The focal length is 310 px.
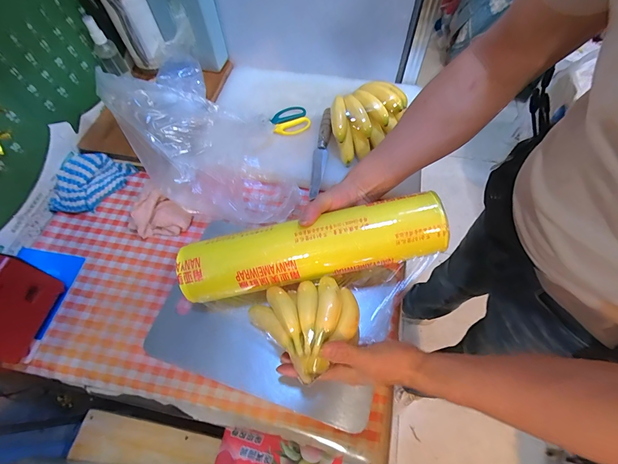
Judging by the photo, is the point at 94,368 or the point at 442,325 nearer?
the point at 94,368

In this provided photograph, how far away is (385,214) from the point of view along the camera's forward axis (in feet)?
1.391

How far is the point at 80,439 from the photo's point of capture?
0.559 metres

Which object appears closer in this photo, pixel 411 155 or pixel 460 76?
pixel 460 76

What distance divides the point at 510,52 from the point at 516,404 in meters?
0.356

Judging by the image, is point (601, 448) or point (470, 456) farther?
point (470, 456)

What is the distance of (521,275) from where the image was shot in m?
0.530

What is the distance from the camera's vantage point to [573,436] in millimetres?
279

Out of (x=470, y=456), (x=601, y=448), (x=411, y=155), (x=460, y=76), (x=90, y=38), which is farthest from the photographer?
(x=470, y=456)

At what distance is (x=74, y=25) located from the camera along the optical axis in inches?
23.61

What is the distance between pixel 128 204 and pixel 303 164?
0.342 m

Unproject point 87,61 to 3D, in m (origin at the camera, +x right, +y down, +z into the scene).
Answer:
(-0.450, -0.345, 0.636)

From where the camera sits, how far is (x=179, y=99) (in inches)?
20.70

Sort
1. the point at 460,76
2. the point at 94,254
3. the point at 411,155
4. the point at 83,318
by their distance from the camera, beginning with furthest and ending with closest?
the point at 94,254
the point at 83,318
the point at 411,155
the point at 460,76

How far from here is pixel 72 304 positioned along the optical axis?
505mm

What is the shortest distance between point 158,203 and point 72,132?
25.0cm

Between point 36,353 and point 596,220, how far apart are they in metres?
0.730

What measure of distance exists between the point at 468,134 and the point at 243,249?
0.341m

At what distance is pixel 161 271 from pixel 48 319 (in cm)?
17.8

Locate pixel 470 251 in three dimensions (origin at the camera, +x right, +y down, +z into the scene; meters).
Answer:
(0.377, 0.046, 0.734)

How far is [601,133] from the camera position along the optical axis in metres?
0.249

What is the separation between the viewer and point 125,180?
0.621 metres

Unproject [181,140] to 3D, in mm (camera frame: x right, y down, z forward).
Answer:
(-194, -140, 478)
